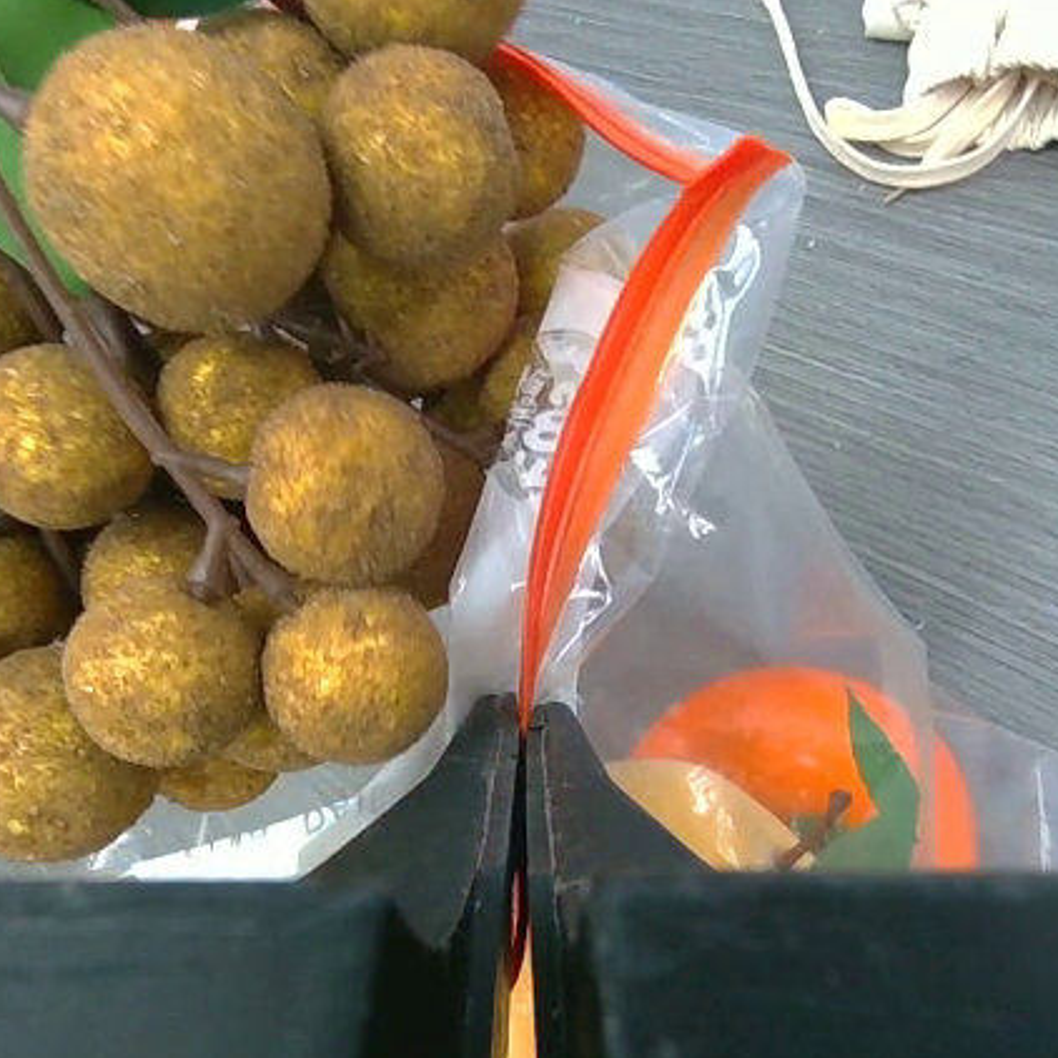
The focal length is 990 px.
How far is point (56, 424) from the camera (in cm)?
10.8
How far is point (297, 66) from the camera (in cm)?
10.6
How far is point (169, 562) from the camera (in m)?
0.116
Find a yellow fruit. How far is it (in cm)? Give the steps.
Position in the image: (179, 184)
Opposite edges: (101, 290), (249, 67)
Size in pixels = sqrt((249 - 101)^2 + (290 - 67)^2) = 268 px
Physical size: about 2.4 cm
Depth = focal length * physical size / size in pixels = 990 * 2.4 / 268 = 8.9 cm
